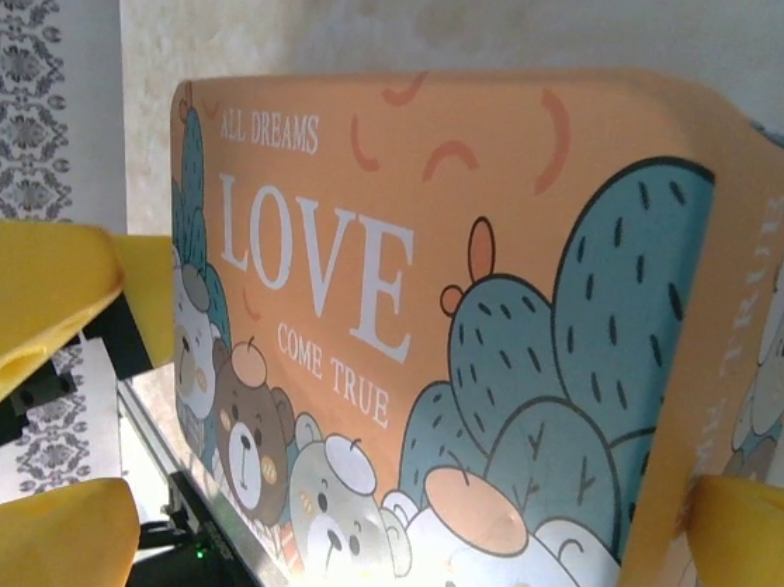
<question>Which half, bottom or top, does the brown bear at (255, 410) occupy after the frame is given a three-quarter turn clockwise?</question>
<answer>bottom</answer>
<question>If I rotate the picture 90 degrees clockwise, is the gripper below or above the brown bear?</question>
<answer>below</answer>
